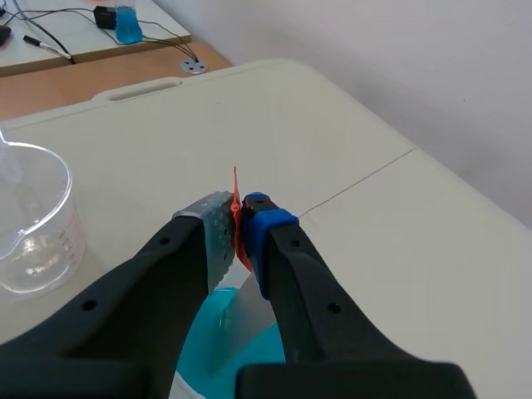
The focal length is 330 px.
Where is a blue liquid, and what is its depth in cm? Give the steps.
Pixel: (128, 31)
Endpoints: (115, 27), (137, 22)
Span in the image = sqrt((137 - 115)^2 + (27 - 22)^2) = 23 px
Physical span ≈ 5.8 cm
Depth = focal length * physical span / span in the image = 330 * 5.8 / 23 = 83.2 cm
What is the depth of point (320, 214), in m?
0.346
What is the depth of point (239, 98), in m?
0.449
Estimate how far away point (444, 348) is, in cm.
27.7
